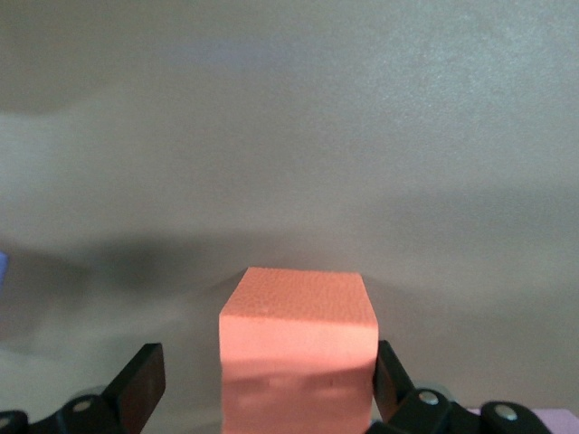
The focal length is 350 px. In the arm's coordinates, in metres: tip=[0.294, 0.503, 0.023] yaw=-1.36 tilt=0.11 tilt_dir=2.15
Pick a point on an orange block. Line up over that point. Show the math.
Orange block: pixel (298, 330)
Spot straight below the gripper: (268, 345)
Offset right in the image ~ 0.016 m
Offset up in the image ~ 0.024 m
Image right, in the arm's axes = (cos(yaw), sin(yaw)) = (cos(-1.36), sin(-1.36)) = (0.209, -0.978)
Image up, in the arm's axes = (-sin(yaw), cos(yaw)) = (0.978, 0.209)
Move = offset right * image right + offset up * image up = 0.016 * (0.209, -0.978) + 0.024 * (0.978, 0.209) = (0.027, -0.011) m
New position = tip + move = (0.294, 0.503) + (0.027, -0.011) = (0.321, 0.492) m
Length of the move = sqrt(0.027**2 + (-0.011)**2) = 0.029 m
Lined up to begin with (within 0.02 m)? 0.029 >= 0.02, so no
